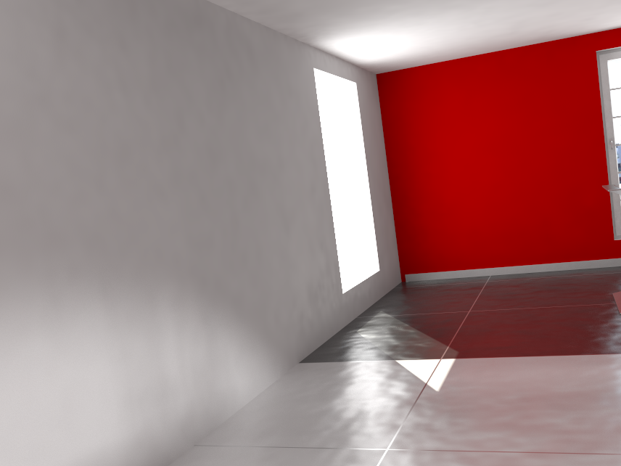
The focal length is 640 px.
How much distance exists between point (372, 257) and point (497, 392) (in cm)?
361

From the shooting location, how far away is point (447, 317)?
578 cm

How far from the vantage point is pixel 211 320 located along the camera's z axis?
152 inches

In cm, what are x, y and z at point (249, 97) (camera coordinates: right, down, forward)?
(-43, -97, 462)

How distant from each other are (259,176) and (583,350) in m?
2.54

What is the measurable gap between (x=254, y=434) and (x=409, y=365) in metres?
1.36

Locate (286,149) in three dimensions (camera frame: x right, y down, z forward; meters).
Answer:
(-0.19, -0.67, 5.14)

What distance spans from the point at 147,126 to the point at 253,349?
166 centimetres

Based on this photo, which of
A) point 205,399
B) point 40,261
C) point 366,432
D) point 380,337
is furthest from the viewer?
point 380,337

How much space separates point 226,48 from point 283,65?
944 mm

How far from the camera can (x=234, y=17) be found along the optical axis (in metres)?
4.52

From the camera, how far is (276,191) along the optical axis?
4882 millimetres

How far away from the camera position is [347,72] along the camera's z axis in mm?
6813

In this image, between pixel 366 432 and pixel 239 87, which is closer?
pixel 366 432

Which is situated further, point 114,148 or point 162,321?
point 162,321

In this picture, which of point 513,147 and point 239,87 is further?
point 513,147

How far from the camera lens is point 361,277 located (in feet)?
22.6

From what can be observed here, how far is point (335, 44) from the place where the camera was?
5.96m

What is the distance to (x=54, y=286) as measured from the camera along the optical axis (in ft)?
8.99

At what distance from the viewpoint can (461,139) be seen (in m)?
7.62

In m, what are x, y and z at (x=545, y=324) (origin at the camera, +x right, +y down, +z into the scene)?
(1.87, 0.73, 5.07)

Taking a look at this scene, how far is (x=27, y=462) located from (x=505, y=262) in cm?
613

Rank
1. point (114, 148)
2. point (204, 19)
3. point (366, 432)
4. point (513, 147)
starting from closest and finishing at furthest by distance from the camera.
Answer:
1. point (114, 148)
2. point (366, 432)
3. point (204, 19)
4. point (513, 147)
